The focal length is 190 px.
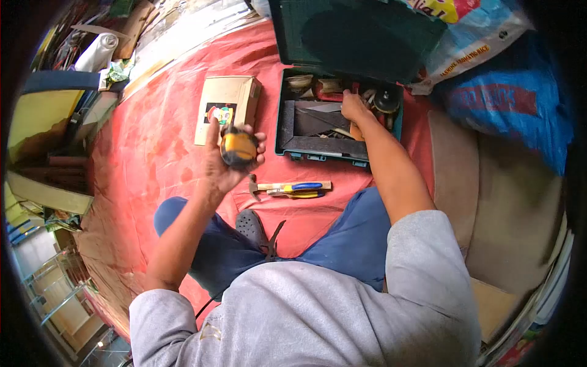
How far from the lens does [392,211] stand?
0.27 metres

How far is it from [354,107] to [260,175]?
16.43 inches

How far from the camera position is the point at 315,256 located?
1.446 ft

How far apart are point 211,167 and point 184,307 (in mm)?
258

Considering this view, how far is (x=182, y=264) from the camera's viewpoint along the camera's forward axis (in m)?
0.30

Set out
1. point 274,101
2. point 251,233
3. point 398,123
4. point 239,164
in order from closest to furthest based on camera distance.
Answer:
point 239,164 → point 398,123 → point 274,101 → point 251,233

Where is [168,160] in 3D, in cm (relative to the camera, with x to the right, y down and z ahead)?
(-58.0, -11.7, 73.3)

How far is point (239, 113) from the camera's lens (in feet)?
1.91

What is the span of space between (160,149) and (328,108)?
0.76m

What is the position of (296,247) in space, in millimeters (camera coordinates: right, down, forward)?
(16, 251, 744)

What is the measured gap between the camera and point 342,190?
65.9 cm

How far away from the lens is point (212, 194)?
1.114 feet

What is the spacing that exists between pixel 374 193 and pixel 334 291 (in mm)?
230

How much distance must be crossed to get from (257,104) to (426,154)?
66.5cm

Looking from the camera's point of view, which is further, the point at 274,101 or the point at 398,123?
the point at 274,101

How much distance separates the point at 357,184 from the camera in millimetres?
644

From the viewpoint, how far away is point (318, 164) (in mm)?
649

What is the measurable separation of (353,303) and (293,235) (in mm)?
536

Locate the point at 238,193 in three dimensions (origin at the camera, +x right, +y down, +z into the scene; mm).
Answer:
(-210, 29, 710)

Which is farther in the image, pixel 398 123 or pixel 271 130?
pixel 271 130

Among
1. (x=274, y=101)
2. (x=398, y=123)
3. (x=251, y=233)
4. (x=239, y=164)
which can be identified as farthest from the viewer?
(x=251, y=233)

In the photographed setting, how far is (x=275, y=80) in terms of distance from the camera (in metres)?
0.61

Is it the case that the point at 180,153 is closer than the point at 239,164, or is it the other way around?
the point at 239,164
